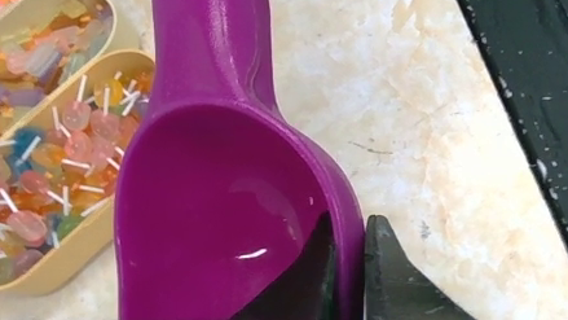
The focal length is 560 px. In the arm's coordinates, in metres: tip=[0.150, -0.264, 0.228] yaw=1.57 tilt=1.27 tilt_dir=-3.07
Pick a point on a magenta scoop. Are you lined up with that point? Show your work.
Magenta scoop: at (230, 183)
Where the gripper would land if lowered vertically: (355, 229)
Error right in the picture ≈ -0.028 m
Error up in the picture ≈ 0.009 m
Picture right, in the arm's axes = (cos(yaw), sin(yaw)) = (cos(1.57), sin(1.57)) = (0.001, 1.000)
Picture up, in the arm's axes = (-sin(yaw), cos(yaw)) = (-1.000, 0.001)
Move = error right · picture right + error up · picture up = -0.028 · (0.001, 1.000) + 0.009 · (-1.000, 0.001) = (-0.009, -0.028) m
Target = tip + move = (0.150, -0.264) + (-0.009, -0.028) = (0.141, -0.292) m
Distance to move = √((-0.009)² + (-0.028)²) = 0.029 m
Lined up (within 0.02 m)? 0.029 ≥ 0.02, so no
